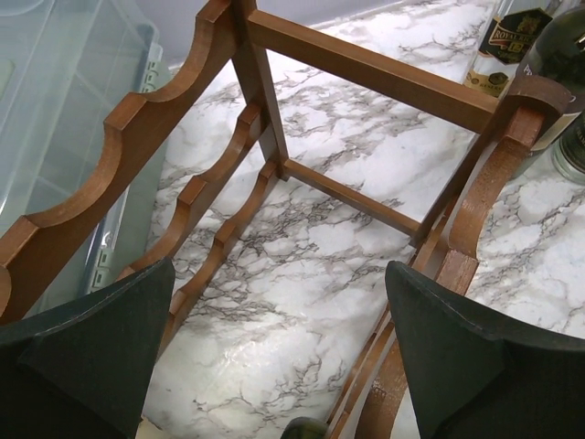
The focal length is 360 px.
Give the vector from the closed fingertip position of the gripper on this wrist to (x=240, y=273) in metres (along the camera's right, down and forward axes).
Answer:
(-0.061, 0.042, 0.294)

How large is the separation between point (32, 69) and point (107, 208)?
186 mm

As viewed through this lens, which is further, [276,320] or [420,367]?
[276,320]

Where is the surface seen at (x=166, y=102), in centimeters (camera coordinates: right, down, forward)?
(-8.4, -7.9, 23.2)

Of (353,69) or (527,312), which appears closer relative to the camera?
(353,69)

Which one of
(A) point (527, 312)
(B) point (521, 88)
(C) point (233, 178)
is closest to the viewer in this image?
(B) point (521, 88)

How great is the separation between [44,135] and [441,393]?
0.341m

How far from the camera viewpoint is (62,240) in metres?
0.209

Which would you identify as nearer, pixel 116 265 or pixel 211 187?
pixel 211 187

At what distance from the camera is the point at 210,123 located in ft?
1.734

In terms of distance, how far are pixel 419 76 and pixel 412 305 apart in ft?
0.532

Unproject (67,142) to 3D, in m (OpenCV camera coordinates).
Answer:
(-0.203, -0.073, 0.315)

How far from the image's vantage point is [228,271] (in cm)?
44.5

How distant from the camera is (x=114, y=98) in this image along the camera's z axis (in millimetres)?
380

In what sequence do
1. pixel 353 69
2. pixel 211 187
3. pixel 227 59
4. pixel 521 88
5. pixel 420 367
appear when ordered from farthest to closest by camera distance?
pixel 211 187 > pixel 227 59 > pixel 353 69 > pixel 521 88 > pixel 420 367

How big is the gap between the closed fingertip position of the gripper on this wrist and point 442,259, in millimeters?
78

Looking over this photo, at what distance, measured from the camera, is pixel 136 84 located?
414 millimetres

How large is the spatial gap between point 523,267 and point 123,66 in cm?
51.1

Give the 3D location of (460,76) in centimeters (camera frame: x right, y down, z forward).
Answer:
(24.0, -21.5, 51.9)

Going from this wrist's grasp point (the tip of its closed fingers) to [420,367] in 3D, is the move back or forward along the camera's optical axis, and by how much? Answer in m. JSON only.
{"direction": "back", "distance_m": 0.040}

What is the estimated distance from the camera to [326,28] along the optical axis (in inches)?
22.72

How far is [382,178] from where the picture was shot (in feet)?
1.545

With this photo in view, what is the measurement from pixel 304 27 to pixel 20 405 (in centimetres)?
25.1

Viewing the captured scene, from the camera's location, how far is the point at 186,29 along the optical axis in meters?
0.538

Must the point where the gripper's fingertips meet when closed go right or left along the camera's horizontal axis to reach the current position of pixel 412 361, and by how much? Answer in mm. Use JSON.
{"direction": "right", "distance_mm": 45}

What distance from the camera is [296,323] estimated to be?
1.361ft

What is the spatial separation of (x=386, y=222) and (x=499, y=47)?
0.738 feet
